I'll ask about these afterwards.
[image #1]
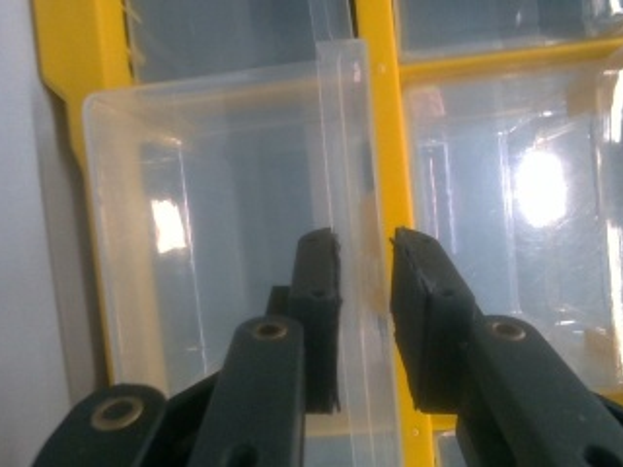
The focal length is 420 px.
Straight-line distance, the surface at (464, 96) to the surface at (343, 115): 0.061 meters.
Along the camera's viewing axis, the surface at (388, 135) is 0.137 meters out.
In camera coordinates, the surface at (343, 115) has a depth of 0.100 meters.
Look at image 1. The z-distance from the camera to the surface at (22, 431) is 0.124 meters.
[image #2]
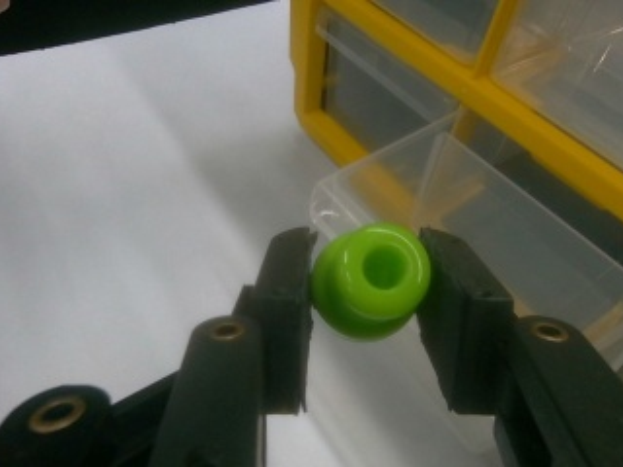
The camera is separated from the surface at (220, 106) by 0.361 meters.
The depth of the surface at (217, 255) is 0.270 meters.
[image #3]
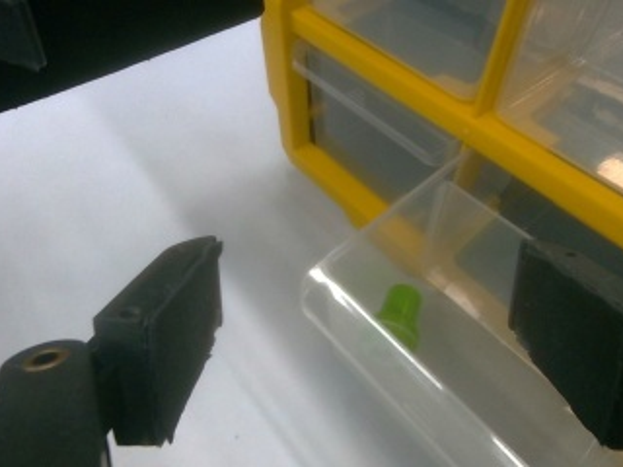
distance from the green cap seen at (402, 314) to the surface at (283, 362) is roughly 0.074 meters
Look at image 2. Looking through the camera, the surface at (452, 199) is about 0.228 meters away.
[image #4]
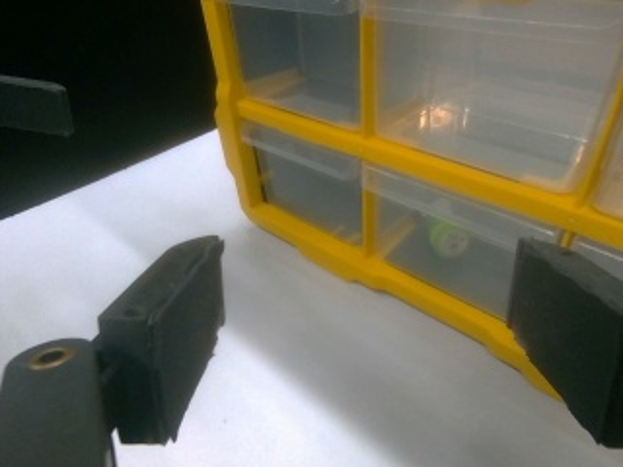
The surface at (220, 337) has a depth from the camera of 0.298 meters.
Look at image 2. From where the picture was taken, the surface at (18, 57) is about 0.383 meters away.
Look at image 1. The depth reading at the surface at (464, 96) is 0.139 meters.
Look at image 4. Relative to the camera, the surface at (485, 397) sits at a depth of 0.244 meters.
